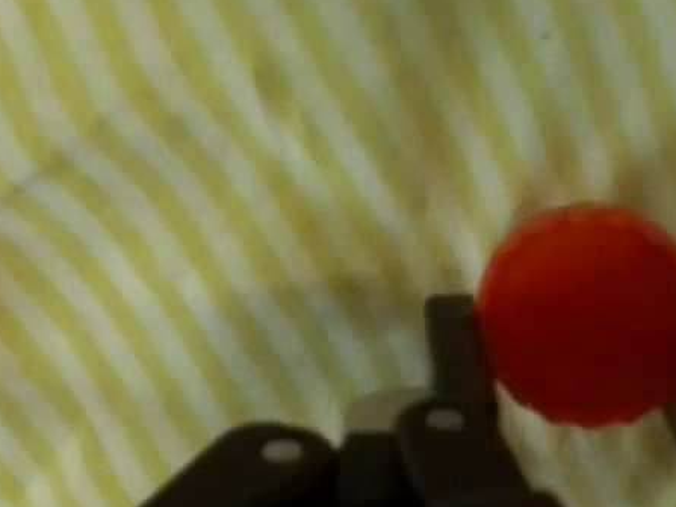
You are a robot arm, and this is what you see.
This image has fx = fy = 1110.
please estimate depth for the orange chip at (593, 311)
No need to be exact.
15 cm
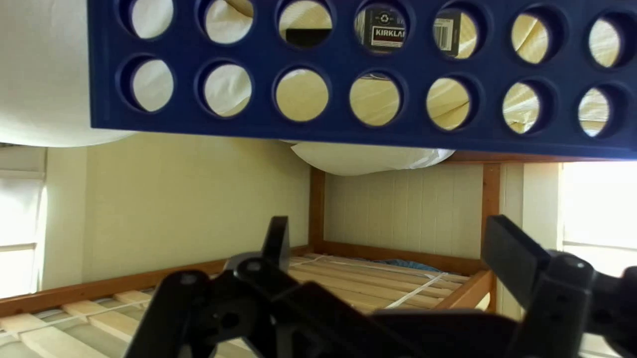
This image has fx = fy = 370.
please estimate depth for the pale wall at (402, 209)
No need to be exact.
185 cm
